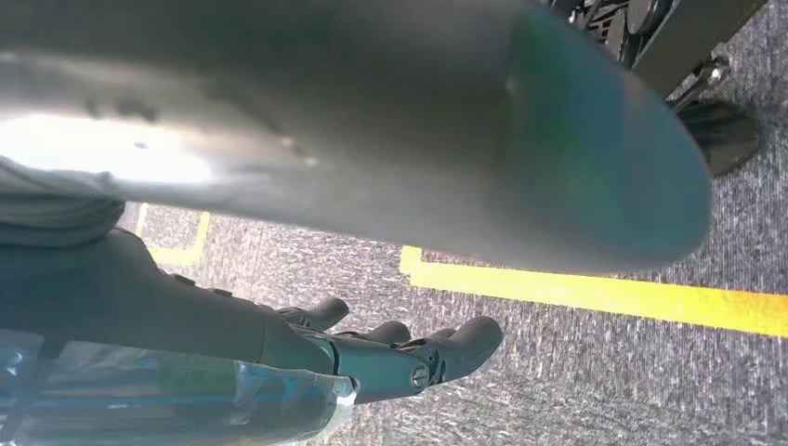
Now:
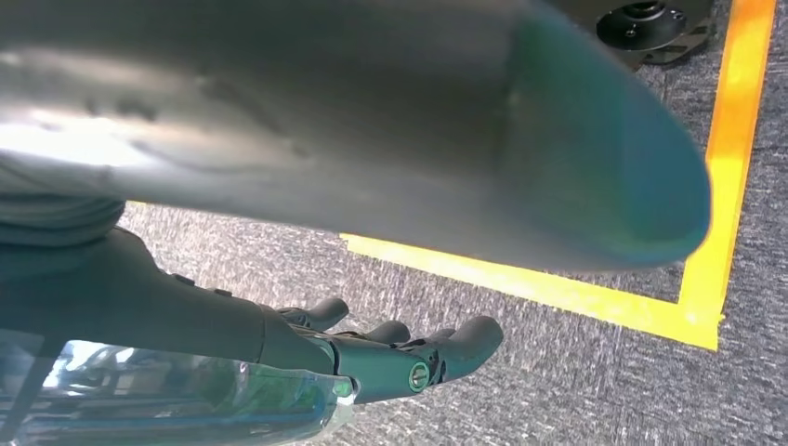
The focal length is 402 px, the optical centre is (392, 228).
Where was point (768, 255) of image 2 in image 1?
out of view
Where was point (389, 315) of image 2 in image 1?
hidden
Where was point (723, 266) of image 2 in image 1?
out of view
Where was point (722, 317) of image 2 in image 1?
out of view
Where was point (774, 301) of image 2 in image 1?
out of view
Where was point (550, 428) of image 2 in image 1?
out of view
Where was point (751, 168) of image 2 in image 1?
out of view
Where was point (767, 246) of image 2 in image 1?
out of view
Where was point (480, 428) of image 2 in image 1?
out of view
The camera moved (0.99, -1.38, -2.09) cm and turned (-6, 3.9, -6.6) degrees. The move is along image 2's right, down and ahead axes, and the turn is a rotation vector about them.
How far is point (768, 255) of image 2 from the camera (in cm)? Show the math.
Match in image 1: out of view, so can't triangulate
Depth by eye: about 44.1 cm
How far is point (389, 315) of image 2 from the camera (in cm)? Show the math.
Match in image 1: hidden, so can't triangulate
Depth by eye: about 65.8 cm
